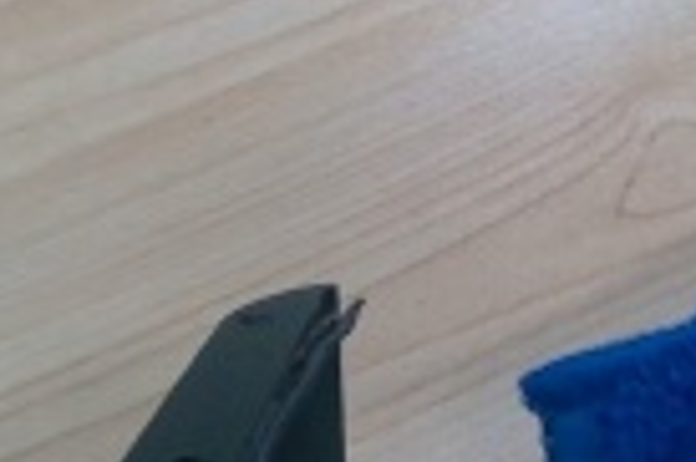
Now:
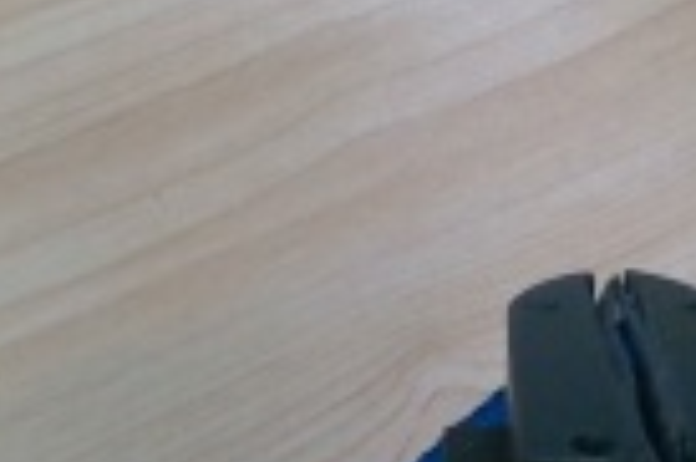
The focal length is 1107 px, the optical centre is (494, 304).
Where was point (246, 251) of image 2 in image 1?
[451, 5]
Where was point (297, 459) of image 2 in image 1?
[523, 187]
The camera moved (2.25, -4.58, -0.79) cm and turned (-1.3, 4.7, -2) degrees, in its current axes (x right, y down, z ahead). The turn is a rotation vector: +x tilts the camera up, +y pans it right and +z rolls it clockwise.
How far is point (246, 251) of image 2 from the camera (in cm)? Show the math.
In image 1: (451, 5)
Lens distortion: small
Without the rotation = (451, 5) rotated by (1.3, -4.7, 2) degrees = (370, -27)
Parallax in y = -27 − 251 = -278 px
Pixels from centre = -27 − 304 = -331 px
Depth = (focal length × move down − pixels from centre × move ahead) / parallax = (1107 × (-4.58) − (-331) × (-0.79)) / (-278) = (-5070.06 − 261.49) / (-278) = -5331.55 / (-278) = 19.2 cm
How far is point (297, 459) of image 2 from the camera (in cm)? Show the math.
In image 1: (523, 187)
Lens distortion: small
Without the rotation = (523, 187) rotated by (1.3, -4.7, 2) degrees = (437, 161)
Parallax in y = 161 − 459 = -298 px
Pixels from centre = 161 − 304 = -143 px
Depth = (focal length × move down − pixels from centre × move ahead) / parallax = (1107 × (-4.58) − (-143) × (-0.79)) / (-298) = (-5070.06 − 112.97) / (-298) = -5183.03 / (-298) = 17.4 cm
